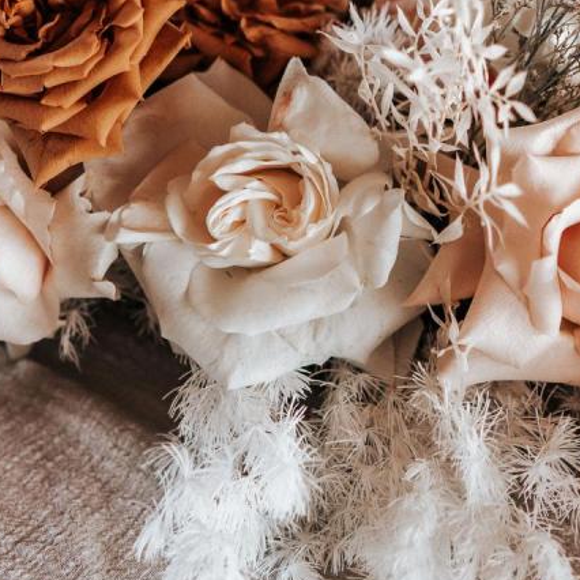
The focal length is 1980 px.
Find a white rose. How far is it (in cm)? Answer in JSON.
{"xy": [262, 225], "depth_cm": 62.0}
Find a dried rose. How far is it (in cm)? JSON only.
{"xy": [49, 33], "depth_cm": 62.4}
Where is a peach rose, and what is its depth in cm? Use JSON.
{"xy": [576, 258], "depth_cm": 62.8}
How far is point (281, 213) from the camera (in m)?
0.62
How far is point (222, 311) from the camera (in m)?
0.63
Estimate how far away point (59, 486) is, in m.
0.68
